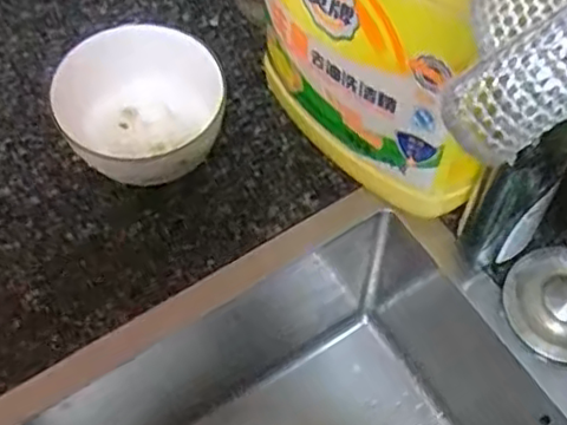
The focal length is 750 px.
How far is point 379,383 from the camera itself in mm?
699

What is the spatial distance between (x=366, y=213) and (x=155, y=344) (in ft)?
0.582

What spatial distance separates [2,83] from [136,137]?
114 mm

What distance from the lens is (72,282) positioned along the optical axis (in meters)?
0.528

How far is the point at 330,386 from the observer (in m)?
0.702

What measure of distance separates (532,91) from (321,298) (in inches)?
18.49

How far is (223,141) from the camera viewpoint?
0.583m

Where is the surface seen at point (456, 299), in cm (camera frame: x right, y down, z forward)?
(16.3, 8.2, 69.5)

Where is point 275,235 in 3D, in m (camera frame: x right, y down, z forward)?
(-0.005, 0.017, 0.546)

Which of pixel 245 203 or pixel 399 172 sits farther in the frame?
pixel 245 203

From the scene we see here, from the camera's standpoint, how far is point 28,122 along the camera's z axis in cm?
59.3

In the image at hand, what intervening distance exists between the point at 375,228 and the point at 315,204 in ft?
0.168

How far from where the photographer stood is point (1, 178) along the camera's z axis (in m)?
0.570

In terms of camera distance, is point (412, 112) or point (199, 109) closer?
point (412, 112)

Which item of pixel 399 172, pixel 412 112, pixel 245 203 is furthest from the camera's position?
pixel 245 203

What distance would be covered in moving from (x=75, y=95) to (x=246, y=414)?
32.4 centimetres

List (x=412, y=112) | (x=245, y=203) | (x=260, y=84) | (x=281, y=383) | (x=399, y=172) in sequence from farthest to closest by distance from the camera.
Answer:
(x=281, y=383) → (x=260, y=84) → (x=245, y=203) → (x=399, y=172) → (x=412, y=112)

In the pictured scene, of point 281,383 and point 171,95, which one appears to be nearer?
point 171,95

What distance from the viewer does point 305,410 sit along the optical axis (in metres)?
0.692

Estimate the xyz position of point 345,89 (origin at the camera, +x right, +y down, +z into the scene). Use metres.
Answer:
(0.039, -0.077, 0.478)

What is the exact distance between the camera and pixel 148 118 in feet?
1.949

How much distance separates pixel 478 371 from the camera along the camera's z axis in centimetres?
66.8

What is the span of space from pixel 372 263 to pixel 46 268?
25.5 centimetres
